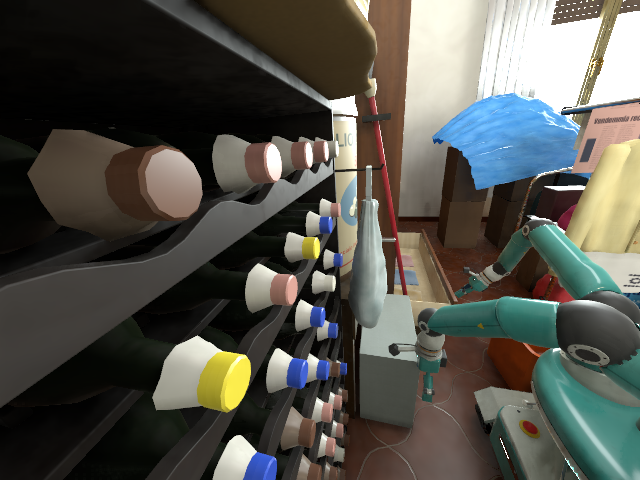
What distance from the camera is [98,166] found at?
8.6cm

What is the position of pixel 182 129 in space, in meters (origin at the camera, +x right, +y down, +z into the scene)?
(-0.336, -0.270, 0.558)

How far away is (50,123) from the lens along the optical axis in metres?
0.341

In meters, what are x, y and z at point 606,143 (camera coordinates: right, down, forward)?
(1.655, -0.557, 1.320)

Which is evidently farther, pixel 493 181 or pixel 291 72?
pixel 493 181

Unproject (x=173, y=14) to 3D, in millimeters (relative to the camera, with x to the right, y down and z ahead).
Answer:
(-71, -109, 111)

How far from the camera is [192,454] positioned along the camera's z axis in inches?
5.27

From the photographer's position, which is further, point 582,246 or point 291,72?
point 582,246

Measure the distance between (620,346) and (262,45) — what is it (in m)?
0.555

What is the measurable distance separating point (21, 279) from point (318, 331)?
463 mm

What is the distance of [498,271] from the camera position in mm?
1062

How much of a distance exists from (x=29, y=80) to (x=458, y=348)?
155.6 centimetres

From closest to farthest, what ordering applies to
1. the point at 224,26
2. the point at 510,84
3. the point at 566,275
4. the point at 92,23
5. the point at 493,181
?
the point at 92,23 < the point at 224,26 < the point at 566,275 < the point at 493,181 < the point at 510,84

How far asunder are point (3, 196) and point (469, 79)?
324.3cm

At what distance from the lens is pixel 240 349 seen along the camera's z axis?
192mm

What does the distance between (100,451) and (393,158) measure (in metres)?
0.992

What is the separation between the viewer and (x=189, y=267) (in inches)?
5.04

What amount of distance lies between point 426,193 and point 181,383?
3.155m

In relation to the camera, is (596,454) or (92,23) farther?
(596,454)

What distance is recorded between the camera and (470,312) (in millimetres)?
474

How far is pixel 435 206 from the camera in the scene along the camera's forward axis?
9.533 ft

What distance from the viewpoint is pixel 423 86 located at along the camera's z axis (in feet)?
8.071

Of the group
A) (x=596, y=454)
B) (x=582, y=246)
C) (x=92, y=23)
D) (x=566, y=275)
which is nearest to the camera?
(x=92, y=23)
